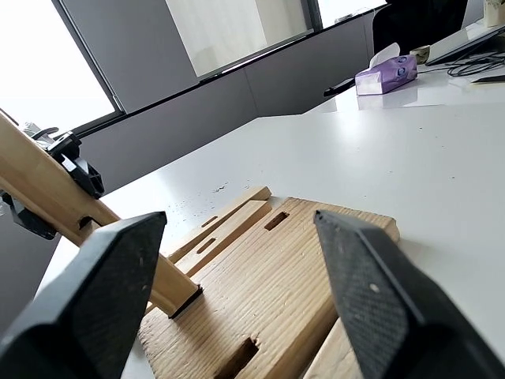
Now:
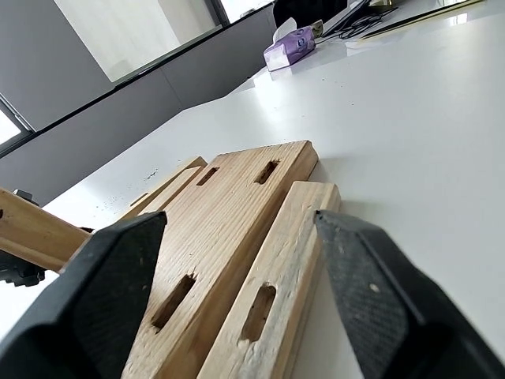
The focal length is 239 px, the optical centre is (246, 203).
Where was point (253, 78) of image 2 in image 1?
[336, 99]
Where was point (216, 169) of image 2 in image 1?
[286, 215]
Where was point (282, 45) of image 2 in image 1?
[378, 72]
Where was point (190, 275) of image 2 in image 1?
[253, 341]
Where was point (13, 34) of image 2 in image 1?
[123, 21]
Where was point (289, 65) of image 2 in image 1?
[381, 93]
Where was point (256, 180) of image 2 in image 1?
hidden
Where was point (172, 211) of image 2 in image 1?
[238, 250]
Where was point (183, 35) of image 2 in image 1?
[272, 36]
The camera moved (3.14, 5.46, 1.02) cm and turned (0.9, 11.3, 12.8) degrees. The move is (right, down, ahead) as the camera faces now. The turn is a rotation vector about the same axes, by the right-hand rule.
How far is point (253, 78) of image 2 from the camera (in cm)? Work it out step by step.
Same point in image 1: (336, 99)
Lens distortion: small
With the camera's turn undone = (336, 99) rotated by (-0.9, -11.3, -12.8) degrees = (262, 96)
Parallax in y = 96 - 78 = 18 px
Pixels from centre = 96 - 203 = -107 px
Depth = (focal length * move down - pixels from centre * move ahead) / parallax = (239 * 5.46 - (-107) * 1.02) / 18 = (1304.94 - (-109.14)) / 18 = 1414.08 / 18 = 78.6 cm
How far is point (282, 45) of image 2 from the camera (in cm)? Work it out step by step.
Same point in image 1: (378, 72)
Lens distortion: small
With the camera's turn undone = (378, 72) rotated by (-0.9, -11.3, -12.8) degrees = (293, 67)
Parallax in y = 67 - 45 = 22 px
Pixels from centre = 67 - 203 = -136 px
Depth = (focal length * move down - pixels from centre * move ahead) / parallax = (239 * 5.46 - (-136) * 1.02) / 22 = (1304.94 - (-138.72)) / 22 = 1443.66 / 22 = 65.6 cm
